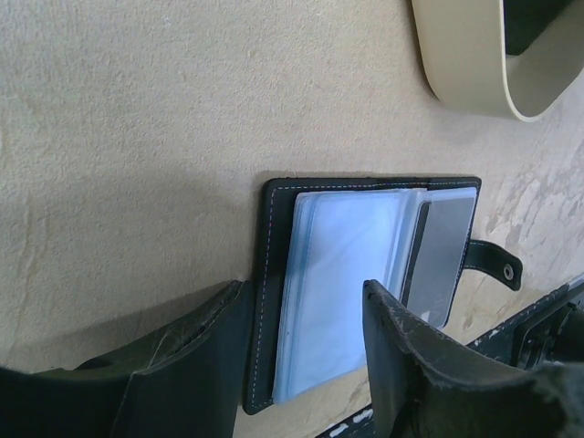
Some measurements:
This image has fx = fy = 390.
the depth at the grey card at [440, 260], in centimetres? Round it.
approximately 22 centimetres
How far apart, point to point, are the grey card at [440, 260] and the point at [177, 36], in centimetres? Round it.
approximately 17 centimetres
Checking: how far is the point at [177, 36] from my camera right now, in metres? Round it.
approximately 0.12 metres
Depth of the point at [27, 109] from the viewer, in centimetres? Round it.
approximately 10 centimetres
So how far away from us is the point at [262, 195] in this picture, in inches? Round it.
approximately 6 inches
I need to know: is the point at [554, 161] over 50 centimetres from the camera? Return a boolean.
false
